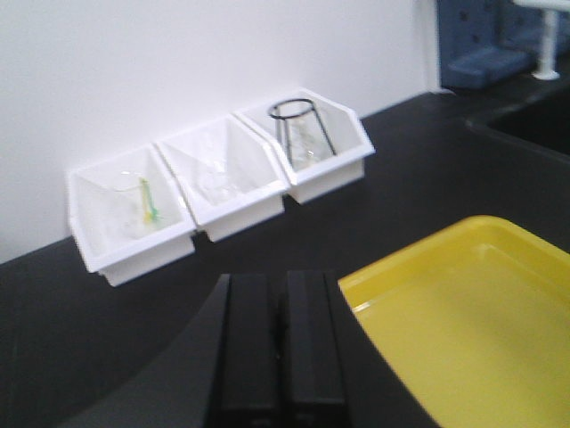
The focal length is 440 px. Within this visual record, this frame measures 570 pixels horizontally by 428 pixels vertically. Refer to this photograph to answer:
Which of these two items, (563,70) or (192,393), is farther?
(563,70)

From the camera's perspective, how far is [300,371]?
0.08 m

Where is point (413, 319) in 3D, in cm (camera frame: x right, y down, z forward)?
(15.5, 13.9, 49.3)

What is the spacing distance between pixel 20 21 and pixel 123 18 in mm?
148

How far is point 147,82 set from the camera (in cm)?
76.7

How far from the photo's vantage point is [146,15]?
0.72 m

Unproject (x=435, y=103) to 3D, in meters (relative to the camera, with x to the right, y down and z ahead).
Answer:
(0.351, -0.198, 0.961)

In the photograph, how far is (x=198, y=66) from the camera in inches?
31.21

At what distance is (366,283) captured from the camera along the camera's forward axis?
0.52 meters

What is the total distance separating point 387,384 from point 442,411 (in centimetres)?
39.2

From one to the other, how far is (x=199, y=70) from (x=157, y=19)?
0.11 metres

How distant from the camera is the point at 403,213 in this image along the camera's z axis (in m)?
0.66

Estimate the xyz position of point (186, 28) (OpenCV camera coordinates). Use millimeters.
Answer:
(-151, -284, 758)

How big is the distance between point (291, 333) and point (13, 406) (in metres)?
0.57

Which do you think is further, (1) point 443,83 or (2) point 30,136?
(1) point 443,83

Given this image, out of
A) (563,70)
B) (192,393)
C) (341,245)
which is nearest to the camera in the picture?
(192,393)

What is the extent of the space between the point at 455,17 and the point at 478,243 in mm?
602

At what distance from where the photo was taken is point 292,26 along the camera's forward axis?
32.92 inches

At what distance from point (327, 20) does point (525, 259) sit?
570 mm

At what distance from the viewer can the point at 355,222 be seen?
67.0cm

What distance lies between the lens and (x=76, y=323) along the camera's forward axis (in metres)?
0.61

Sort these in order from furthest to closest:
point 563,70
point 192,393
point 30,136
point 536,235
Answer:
point 563,70
point 30,136
point 536,235
point 192,393

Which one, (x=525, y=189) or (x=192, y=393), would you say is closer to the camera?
(x=192, y=393)
